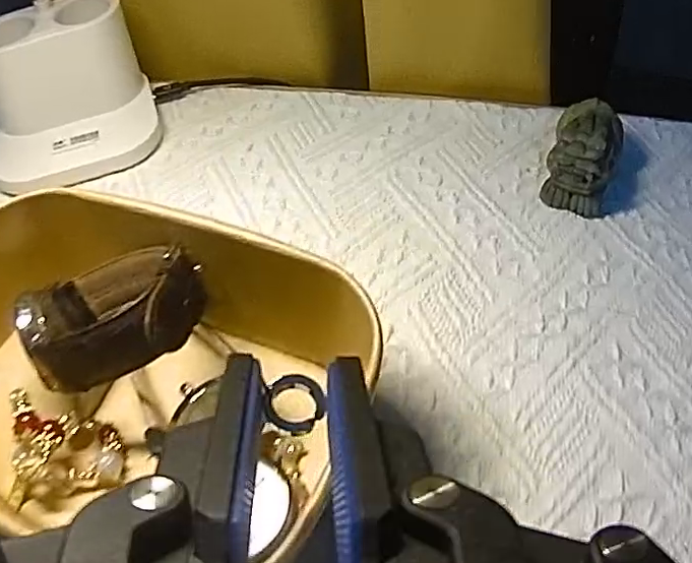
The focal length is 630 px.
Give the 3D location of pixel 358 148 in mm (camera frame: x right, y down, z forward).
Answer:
(7, -70, 326)

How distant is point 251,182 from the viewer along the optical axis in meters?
0.311

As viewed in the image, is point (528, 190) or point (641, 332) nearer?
point (641, 332)

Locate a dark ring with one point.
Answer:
(296, 404)

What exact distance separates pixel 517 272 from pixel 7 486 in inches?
8.66

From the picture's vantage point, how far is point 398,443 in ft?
0.327

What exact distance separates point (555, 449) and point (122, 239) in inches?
6.97

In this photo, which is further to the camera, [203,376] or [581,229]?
[581,229]

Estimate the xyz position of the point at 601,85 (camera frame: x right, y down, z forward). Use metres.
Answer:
(0.165, -0.119, 0.359)

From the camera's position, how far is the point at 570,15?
0.307m

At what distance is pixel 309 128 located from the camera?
34.2cm

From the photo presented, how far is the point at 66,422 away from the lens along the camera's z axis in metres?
0.201

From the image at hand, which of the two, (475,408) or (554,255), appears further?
(554,255)

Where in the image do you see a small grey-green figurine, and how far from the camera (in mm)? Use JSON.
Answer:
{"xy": [584, 160], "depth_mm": 266}

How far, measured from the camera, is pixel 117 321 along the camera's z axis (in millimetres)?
183

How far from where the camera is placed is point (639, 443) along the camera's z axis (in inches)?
7.96

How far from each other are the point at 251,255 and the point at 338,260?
0.073m

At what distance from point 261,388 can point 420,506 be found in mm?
45

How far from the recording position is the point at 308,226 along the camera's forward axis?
0.944ft
